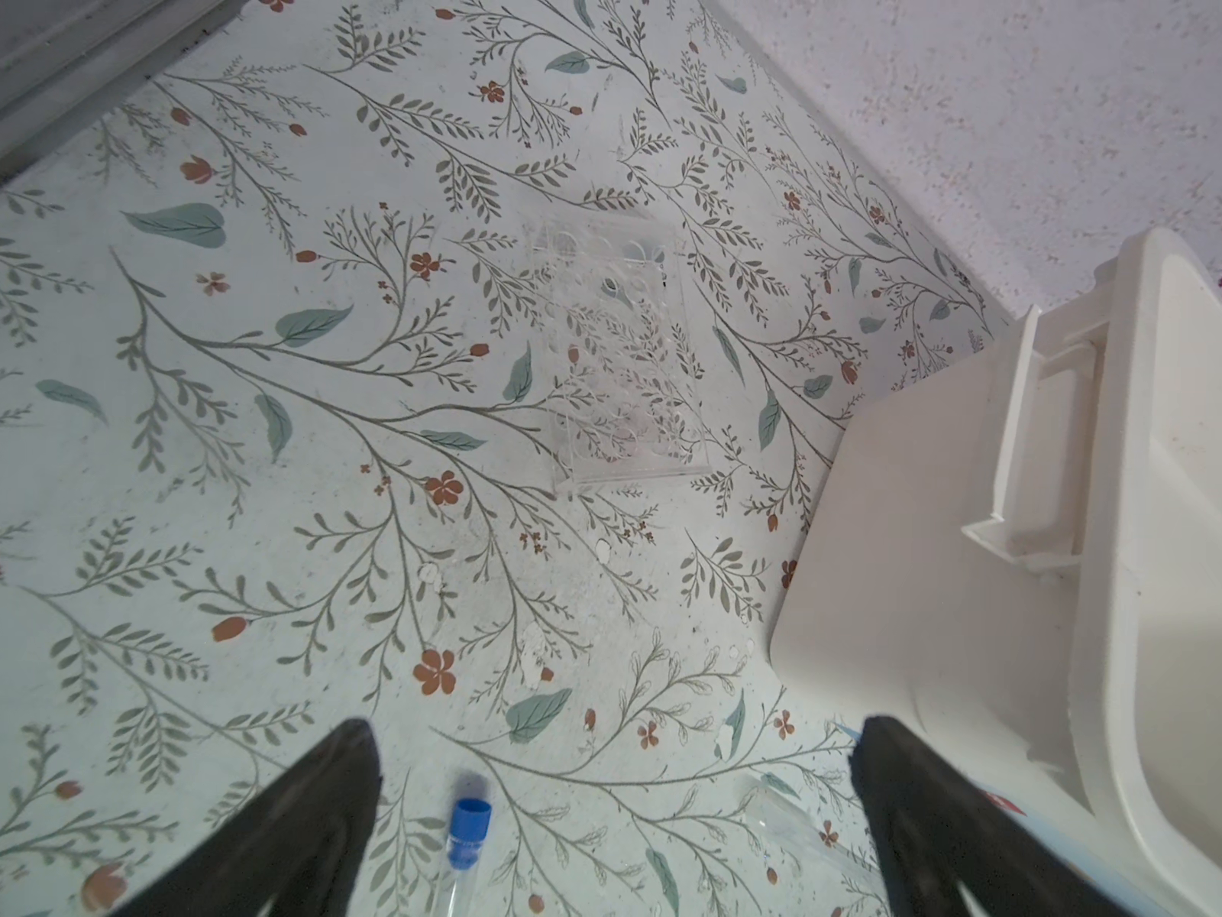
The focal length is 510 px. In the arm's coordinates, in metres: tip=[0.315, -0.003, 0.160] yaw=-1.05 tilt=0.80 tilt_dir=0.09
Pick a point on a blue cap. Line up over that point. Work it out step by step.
Blue cap: pixel (472, 810)
Where the gripper would land: (481, 657)
Offset right in the picture ≈ -0.002 m
Offset up in the picture ≈ -0.054 m
Picture right, in the arm's axes = (cos(yaw), sin(yaw)) = (cos(-1.05), sin(-1.05)) = (0.498, -0.867)
Picture up, in the arm's axes = (-sin(yaw), cos(yaw)) = (0.867, 0.498)
Move = offset right * picture right + offset up * picture up = -0.002 * (0.498, -0.867) + (-0.054) * (0.867, 0.498) = (-0.048, -0.025) m
New position = tip + move = (0.315, -0.003) + (-0.048, -0.025) = (0.267, -0.028) m
Length of the move = sqrt((-0.048)^2 + (-0.025)^2) = 0.054 m
Lined up to begin with (within 0.02 m)? 0.054 >= 0.02, so no
